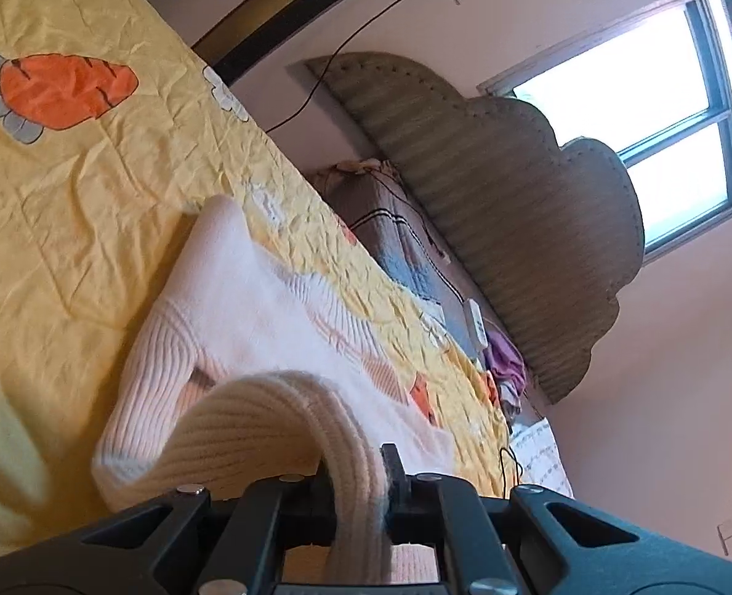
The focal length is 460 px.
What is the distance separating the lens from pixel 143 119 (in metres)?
0.392

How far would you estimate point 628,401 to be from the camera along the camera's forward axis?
2187mm

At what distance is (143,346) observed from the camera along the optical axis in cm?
25.2

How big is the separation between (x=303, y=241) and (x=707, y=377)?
2385mm

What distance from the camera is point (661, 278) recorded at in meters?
1.922

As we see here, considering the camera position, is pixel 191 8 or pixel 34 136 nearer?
pixel 34 136

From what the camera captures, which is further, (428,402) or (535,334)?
(535,334)

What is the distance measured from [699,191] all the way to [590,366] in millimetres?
1102

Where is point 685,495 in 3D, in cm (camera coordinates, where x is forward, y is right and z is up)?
(168.3, 156.0, -90.6)

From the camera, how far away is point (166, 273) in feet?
1.082

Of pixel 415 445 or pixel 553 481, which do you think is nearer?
pixel 415 445

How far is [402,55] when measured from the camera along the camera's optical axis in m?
1.266

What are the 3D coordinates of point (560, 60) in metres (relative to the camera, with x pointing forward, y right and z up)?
(1.300, 0.643, 0.806)

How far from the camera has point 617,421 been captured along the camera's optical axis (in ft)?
7.070

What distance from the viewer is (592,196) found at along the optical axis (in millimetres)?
1585

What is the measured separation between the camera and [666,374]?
2121 millimetres

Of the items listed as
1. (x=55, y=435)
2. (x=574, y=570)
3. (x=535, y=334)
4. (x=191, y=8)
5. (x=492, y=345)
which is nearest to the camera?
(x=574, y=570)

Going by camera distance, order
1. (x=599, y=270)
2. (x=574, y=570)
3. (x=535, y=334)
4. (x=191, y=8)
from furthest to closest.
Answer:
(x=535, y=334) > (x=599, y=270) > (x=191, y=8) > (x=574, y=570)

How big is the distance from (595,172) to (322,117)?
39.06 inches

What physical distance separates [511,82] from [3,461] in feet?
5.148

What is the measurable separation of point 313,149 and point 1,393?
53.37 inches

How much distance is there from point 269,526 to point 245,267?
0.323 metres

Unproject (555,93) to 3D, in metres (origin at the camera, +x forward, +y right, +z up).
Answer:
(1.414, 0.657, 0.730)
